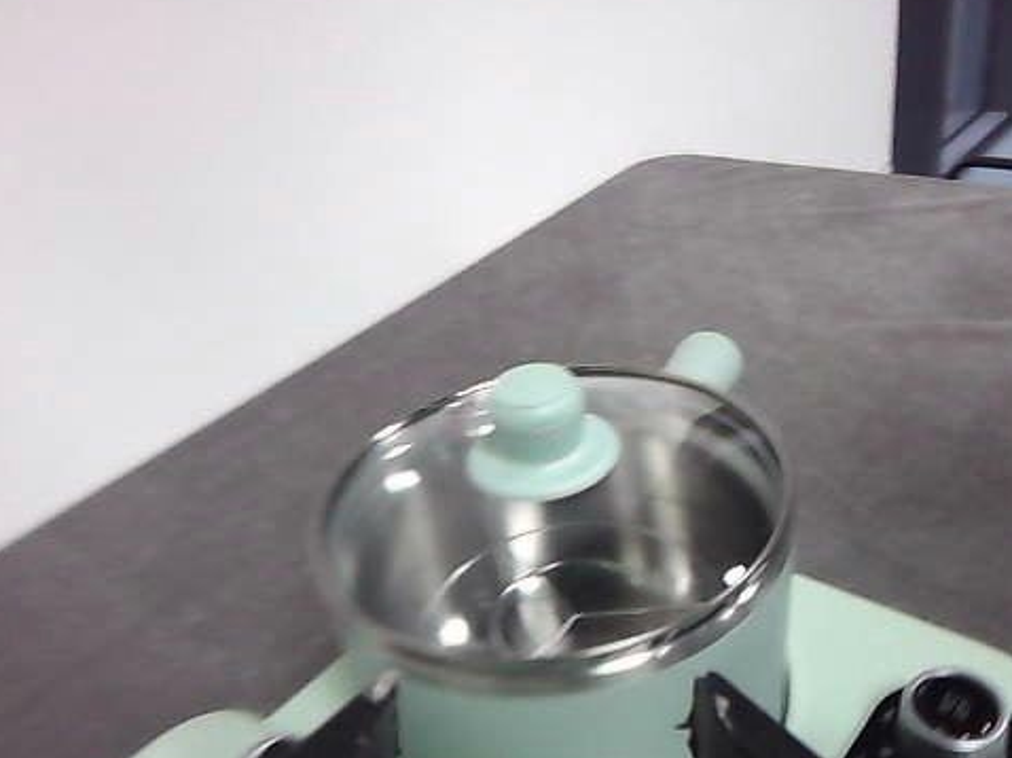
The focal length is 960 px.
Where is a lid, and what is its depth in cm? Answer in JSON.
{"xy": [498, 502], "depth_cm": 33.6}
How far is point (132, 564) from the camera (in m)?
0.567
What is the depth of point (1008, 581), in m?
0.457
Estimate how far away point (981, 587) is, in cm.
45.6
